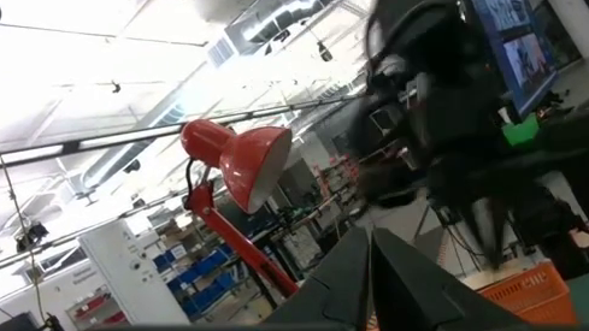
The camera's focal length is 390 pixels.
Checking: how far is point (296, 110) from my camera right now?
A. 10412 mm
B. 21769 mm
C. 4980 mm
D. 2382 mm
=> C. 4980 mm
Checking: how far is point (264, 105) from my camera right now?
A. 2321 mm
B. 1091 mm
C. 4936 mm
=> C. 4936 mm
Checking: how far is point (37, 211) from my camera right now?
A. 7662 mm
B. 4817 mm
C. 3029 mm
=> B. 4817 mm
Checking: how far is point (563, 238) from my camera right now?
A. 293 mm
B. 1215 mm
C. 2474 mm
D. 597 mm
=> D. 597 mm
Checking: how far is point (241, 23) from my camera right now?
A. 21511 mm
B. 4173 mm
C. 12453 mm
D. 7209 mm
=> B. 4173 mm
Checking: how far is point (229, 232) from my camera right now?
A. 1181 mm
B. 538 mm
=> B. 538 mm
